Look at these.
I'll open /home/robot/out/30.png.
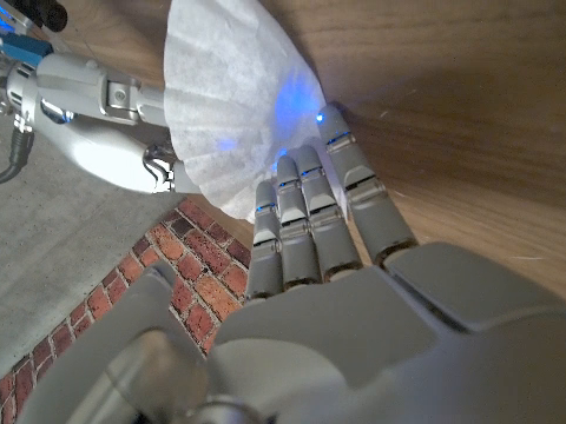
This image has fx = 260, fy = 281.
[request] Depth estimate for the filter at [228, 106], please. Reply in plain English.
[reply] The photo places the filter at [228, 106] at a depth of 145 mm.
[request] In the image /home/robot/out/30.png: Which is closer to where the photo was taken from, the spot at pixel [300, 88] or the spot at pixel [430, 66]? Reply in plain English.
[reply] The nearer to the camera, of the spot at pixel [300, 88] and the spot at pixel [430, 66], is the spot at pixel [430, 66].
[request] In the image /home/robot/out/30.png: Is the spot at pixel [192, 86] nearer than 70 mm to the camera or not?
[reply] no
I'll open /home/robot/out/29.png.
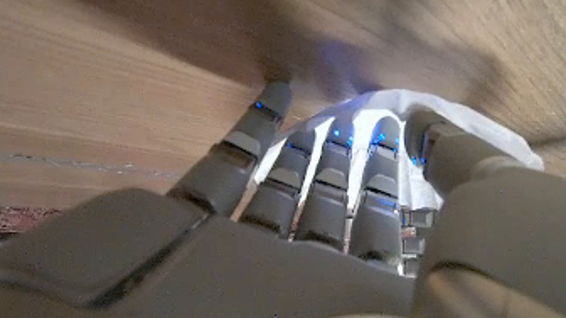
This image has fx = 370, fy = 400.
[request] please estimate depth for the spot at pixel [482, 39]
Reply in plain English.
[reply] The spot at pixel [482, 39] sits 144 mm from the camera.
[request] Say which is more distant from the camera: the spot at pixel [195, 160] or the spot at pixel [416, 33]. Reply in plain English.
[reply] As for the spot at pixel [195, 160] and the spot at pixel [416, 33], the farther away is the spot at pixel [195, 160].
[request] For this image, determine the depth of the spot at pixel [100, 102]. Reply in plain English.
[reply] The depth at the spot at pixel [100, 102] is 220 mm.
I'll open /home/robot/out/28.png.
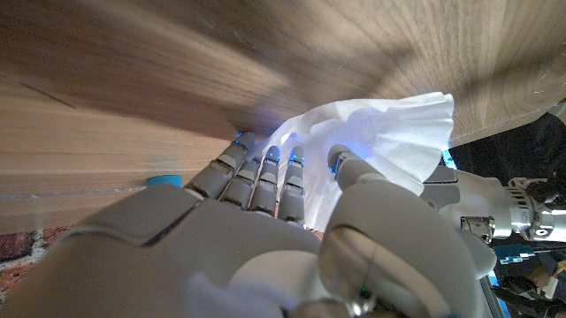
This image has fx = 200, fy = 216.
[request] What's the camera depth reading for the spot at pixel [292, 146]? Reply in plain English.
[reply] Measured from the camera, the spot at pixel [292, 146] is 159 mm away.
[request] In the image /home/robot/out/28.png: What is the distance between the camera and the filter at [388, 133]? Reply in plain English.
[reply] Seen from the camera, the filter at [388, 133] lies at a depth of 162 mm.
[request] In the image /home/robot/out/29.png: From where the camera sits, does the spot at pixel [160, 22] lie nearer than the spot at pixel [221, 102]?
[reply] yes
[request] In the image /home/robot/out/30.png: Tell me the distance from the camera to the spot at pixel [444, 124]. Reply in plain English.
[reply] The distance between the lens and the spot at pixel [444, 124] is 133 mm.
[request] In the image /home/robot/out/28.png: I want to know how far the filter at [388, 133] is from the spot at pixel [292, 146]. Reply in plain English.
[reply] The direct distance between the filter at [388, 133] and the spot at pixel [292, 146] works out to 80 mm.
